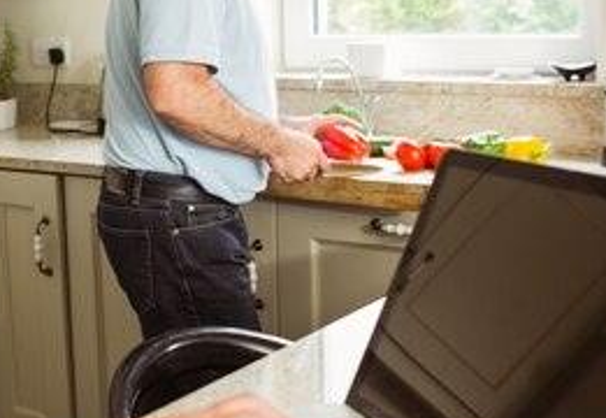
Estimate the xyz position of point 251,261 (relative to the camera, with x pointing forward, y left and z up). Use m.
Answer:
(2.39, 0.11, -0.11)

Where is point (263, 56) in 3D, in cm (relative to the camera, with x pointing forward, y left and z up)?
(227, 8, 31)

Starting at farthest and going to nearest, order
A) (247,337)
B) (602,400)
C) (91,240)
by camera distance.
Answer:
(91,240) → (247,337) → (602,400)

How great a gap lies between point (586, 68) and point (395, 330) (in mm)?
1843

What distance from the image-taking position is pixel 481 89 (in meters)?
2.78

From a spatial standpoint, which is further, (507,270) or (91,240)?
(91,240)

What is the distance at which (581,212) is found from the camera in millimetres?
891

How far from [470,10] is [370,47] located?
280mm

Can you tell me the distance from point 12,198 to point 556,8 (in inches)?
56.3

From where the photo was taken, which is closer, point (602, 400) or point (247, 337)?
point (602, 400)

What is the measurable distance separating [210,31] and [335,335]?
3.04 ft

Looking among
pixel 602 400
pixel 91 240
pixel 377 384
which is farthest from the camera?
pixel 91 240

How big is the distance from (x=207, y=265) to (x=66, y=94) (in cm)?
142

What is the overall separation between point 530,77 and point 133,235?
45.5 inches

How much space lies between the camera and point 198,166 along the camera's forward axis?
217 centimetres

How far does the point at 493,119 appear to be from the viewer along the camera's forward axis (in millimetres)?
2795

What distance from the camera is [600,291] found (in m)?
0.85

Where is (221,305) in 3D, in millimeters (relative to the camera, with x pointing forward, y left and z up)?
(2194, 159, -188)

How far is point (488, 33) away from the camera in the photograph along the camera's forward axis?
294 centimetres

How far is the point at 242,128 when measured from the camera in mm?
2150

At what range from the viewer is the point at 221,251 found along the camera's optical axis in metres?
2.19

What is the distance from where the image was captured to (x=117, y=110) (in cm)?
223

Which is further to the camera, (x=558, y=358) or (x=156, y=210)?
(x=156, y=210)
